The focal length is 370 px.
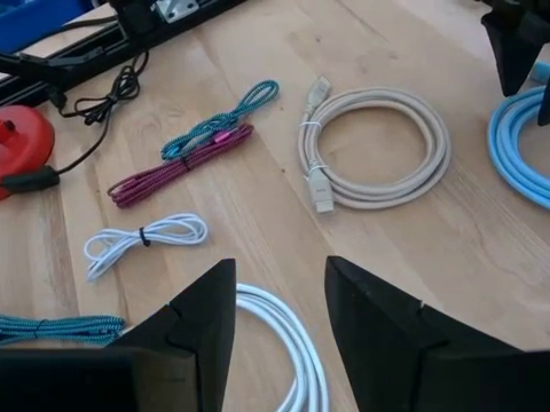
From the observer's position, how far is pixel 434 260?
30.3 centimetres

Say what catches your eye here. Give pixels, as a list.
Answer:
- beige cable (374, 142)

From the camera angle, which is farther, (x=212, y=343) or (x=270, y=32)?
(x=270, y=32)

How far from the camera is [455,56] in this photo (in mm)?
409

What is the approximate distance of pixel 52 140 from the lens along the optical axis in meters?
0.452

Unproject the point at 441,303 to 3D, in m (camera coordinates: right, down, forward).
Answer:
(0.123, 0.073, 0.286)

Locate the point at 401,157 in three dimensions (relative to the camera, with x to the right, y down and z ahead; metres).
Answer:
(0.117, -0.045, 0.356)

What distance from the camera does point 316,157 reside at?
35.9 centimetres

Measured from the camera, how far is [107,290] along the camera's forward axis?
13.28 inches

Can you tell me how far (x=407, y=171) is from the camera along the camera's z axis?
34.9cm

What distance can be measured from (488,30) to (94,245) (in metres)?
0.399

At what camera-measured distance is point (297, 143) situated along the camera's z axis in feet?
1.261

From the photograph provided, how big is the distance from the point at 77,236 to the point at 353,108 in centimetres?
32.0

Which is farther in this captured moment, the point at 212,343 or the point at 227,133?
the point at 227,133

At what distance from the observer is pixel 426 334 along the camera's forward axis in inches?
2.51

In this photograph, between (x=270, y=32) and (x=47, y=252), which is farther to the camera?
(x=270, y=32)

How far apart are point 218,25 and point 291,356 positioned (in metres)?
0.451

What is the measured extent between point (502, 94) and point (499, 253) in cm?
16.9
